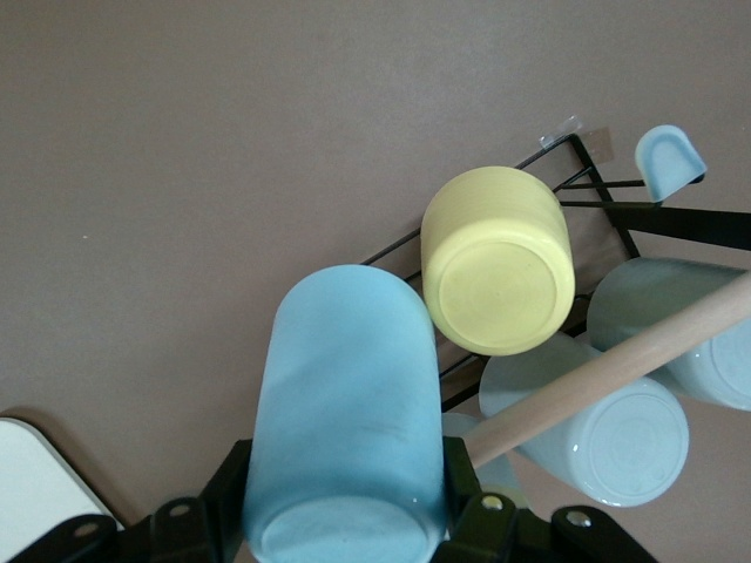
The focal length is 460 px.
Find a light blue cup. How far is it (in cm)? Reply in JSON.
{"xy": [345, 477], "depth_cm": 11.1}
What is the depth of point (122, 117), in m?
0.310
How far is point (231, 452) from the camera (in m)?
0.146
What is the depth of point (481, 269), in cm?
17.1
